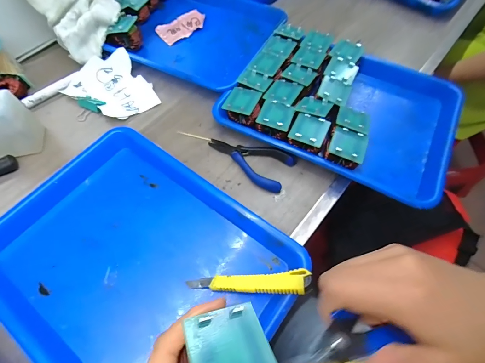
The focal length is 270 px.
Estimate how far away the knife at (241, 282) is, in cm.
29.9
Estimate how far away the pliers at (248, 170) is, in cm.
39.4
